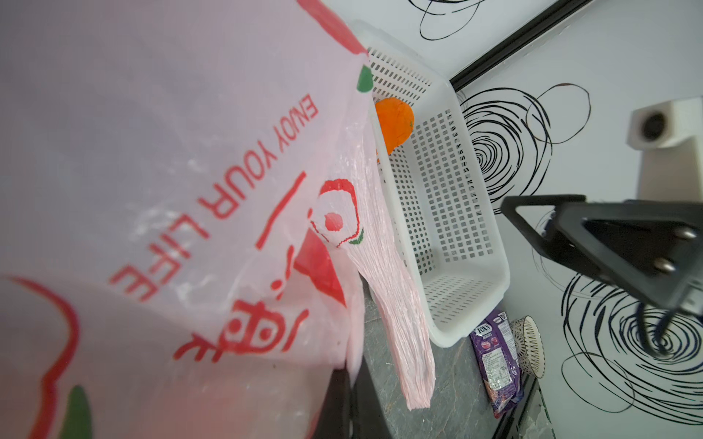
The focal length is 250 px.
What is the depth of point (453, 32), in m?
0.532
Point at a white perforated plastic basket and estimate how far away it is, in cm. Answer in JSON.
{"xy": [447, 238], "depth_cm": 43.7}
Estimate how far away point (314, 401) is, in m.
0.082
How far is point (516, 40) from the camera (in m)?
0.586
